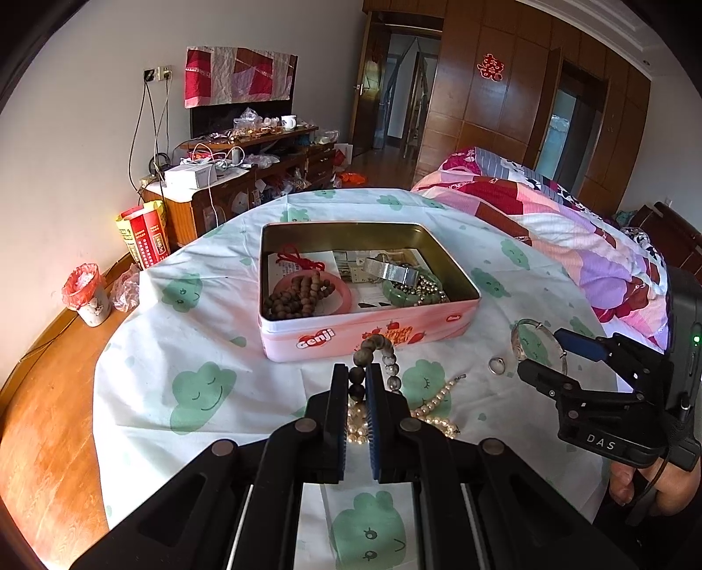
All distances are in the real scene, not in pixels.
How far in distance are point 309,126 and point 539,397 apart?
185.4cm

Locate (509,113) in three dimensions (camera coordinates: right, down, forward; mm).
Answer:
(1659, -2013, 1986)

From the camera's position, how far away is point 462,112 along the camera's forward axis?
2.220 meters

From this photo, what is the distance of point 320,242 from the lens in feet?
1.035

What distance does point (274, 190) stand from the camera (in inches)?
61.23

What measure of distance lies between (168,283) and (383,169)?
3.174 m

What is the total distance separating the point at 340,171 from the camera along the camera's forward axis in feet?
7.982

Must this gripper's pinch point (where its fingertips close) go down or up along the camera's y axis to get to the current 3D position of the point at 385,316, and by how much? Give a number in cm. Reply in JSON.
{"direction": "up", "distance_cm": 2.4}

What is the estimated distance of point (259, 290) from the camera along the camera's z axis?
0.658 feet

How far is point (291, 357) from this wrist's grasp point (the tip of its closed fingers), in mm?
91

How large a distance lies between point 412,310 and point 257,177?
1.394 metres

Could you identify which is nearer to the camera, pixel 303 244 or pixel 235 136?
pixel 303 244

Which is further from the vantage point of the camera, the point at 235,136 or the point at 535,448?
the point at 235,136

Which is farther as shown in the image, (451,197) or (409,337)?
(451,197)

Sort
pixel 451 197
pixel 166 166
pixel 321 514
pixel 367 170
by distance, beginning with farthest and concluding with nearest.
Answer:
pixel 367 170 > pixel 166 166 > pixel 451 197 > pixel 321 514

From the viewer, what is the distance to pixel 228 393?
0.167m

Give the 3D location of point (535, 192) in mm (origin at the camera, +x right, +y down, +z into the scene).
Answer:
(666, -402, 763)

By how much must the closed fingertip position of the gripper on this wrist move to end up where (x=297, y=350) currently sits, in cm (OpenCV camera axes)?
(-4.3, 0.3, 7.3)

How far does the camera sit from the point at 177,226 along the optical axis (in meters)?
1.054

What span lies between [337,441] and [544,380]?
0.160 meters

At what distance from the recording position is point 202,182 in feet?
2.984

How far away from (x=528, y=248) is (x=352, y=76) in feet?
9.986

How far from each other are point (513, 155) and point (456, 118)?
2.457 ft

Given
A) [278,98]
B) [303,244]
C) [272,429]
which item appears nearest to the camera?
[272,429]

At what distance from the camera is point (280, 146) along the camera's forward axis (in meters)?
1.552

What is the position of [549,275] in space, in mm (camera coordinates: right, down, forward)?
(323, -44, 359)

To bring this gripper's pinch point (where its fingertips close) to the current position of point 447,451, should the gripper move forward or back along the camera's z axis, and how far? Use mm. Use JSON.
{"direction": "back", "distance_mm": 70}
